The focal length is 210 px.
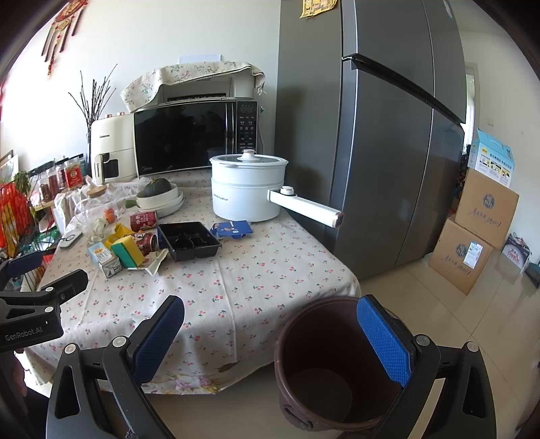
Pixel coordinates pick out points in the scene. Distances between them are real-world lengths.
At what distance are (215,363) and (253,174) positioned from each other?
17.48 inches

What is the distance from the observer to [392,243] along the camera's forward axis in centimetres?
75.2

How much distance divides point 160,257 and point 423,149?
0.898 m

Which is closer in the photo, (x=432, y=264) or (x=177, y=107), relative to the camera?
(x=177, y=107)

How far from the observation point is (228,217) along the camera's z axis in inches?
22.90

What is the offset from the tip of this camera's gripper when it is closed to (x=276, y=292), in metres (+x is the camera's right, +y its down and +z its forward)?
(0.009, 0.060, 0.227)

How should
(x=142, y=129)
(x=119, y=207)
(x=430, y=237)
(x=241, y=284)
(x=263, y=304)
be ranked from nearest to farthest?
(x=263, y=304), (x=241, y=284), (x=142, y=129), (x=119, y=207), (x=430, y=237)

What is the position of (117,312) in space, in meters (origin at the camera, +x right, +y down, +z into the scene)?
(-0.276, 0.134, 0.280)

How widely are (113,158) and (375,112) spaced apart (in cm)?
92.4

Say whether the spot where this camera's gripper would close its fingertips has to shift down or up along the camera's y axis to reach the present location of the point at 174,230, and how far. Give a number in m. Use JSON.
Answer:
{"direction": "up", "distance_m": 0.054}

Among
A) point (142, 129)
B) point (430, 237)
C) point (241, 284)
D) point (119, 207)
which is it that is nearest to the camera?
point (241, 284)

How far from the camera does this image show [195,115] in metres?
0.587

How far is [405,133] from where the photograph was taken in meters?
0.508

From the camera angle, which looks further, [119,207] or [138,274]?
[119,207]

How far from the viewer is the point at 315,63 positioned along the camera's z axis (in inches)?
20.63

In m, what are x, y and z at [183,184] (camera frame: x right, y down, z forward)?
(-0.333, -0.201, 0.717)

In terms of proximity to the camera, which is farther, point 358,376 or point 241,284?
point 358,376

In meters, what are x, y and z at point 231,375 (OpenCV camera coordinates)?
(-0.084, 0.286, 0.358)

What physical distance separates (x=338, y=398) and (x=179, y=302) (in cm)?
55.8

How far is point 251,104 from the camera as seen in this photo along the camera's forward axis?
2.038 feet

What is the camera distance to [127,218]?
1.934 ft

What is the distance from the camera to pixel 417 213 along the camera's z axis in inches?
28.74

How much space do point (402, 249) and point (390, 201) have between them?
320 millimetres

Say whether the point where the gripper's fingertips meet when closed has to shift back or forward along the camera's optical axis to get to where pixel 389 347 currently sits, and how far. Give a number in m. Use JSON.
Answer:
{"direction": "back", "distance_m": 0.060}

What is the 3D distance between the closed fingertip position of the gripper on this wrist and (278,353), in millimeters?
205

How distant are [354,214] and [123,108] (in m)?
1.094

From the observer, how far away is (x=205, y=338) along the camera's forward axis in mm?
289
